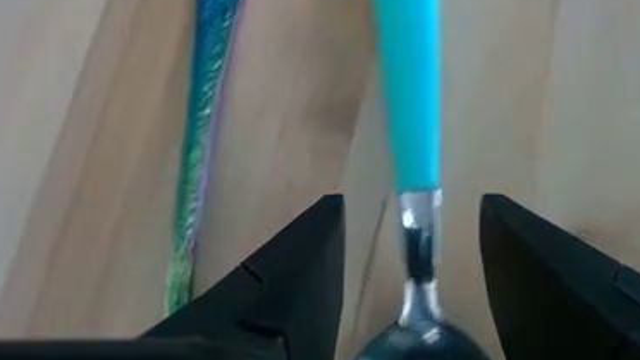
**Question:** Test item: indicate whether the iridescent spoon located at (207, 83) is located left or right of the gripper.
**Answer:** Left

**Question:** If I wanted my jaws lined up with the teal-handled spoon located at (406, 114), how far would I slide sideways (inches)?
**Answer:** 0.1 inches to the left

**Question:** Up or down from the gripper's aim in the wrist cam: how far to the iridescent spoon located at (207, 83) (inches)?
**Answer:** 0.7 inches up

